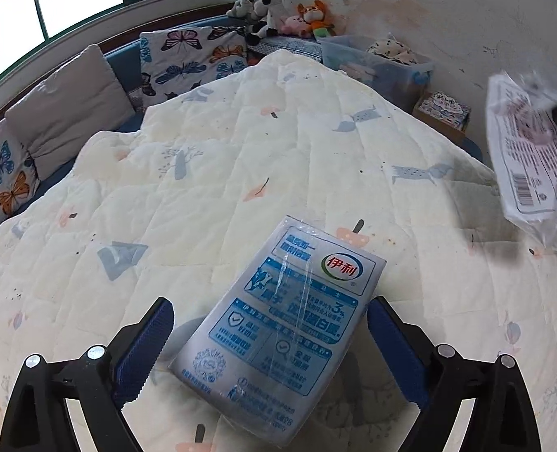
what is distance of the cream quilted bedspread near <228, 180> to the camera 22.8cm.
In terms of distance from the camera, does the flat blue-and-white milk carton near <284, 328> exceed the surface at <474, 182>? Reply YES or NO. NO.
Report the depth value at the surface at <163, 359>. 13.4cm.
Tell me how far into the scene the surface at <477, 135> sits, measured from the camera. 76.9cm.
